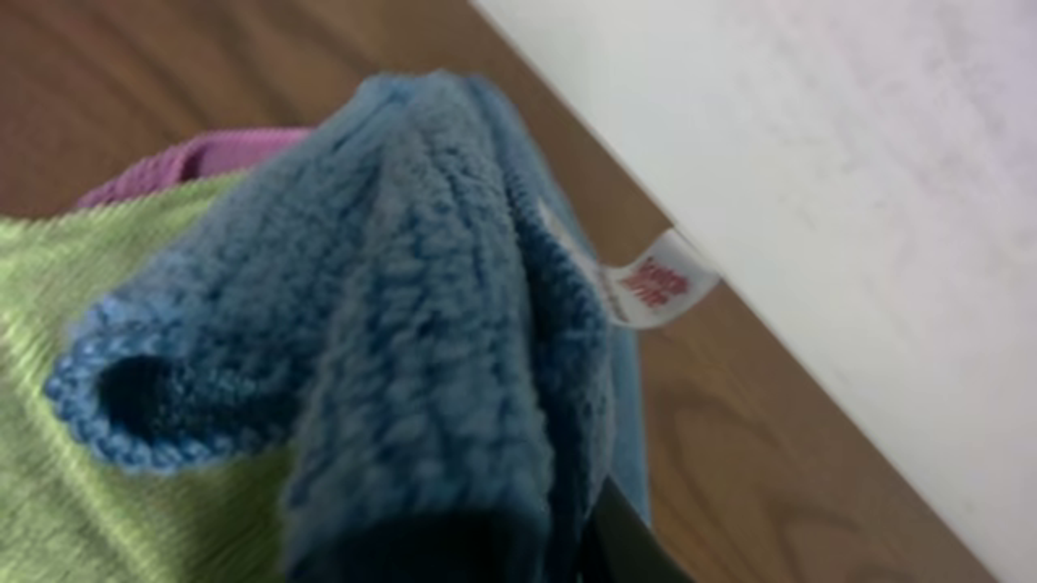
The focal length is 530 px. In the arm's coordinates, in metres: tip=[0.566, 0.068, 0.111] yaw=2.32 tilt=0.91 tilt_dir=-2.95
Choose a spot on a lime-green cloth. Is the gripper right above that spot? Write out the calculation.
Lime-green cloth: at (102, 525)
Where the gripper would land: (336, 458)
Offset right in the image ≈ -0.063 m
Offset up in the image ≈ -0.016 m
Image right, in the arm's axes = (cos(yaw), sin(yaw)) = (cos(2.32), sin(2.32)) = (-0.681, 0.732)
Image up, in the arm's axes = (-sin(yaw), cos(yaw)) = (-0.732, -0.681)
Move = offset right × image right + offset up × image up = -0.063 × (-0.681, 0.732) + (-0.016) × (-0.732, -0.681) = (0.055, -0.035) m
Target = tip + move = (0.566, 0.068) + (0.055, -0.035) = (0.621, 0.033) m
Length of the move = √(0.055² + (-0.035)²) = 0.065 m
Lined up (within 0.02 m)? 0.065 ≥ 0.02, so no
